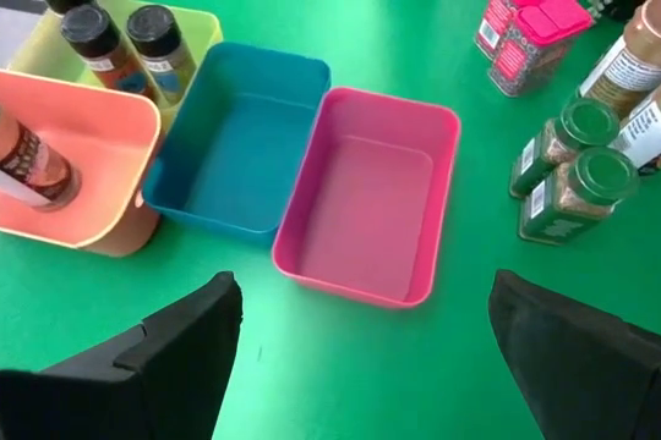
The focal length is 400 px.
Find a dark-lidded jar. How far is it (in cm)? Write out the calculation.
Location: (573, 199)
Endpoints: (519, 230), (631, 162)
Span in pixels = sqrt((631 - 519)^2 + (230 - 162)^2) = 131 px
True span ≈ 10.7 cm
Distance from the camera = focal length * true span / span in pixels = 400 * 10.7 / 131 = 32.7 cm
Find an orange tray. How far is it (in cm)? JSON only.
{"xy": [97, 122], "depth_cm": 40.4}
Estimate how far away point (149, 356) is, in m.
0.062
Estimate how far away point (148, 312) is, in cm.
36.5
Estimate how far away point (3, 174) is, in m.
0.338
